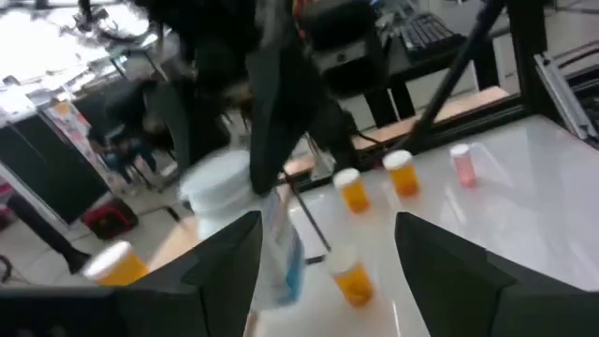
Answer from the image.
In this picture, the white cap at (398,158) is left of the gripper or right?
To line up with the white cap at (398,158), the gripper must shift right.
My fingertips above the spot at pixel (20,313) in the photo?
Yes.
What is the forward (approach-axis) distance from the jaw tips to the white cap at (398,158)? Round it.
In the pointing direction, the distance still to close between the jaws and the white cap at (398,158) is 38 cm.
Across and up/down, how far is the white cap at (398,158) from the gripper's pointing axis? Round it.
In the gripper frame, pointing the fingers straight at the white cap at (398,158) calls for a shift of 15 cm to the right and 10 cm down.
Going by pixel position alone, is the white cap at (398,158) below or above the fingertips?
In the photo, the white cap at (398,158) is above the fingertips.
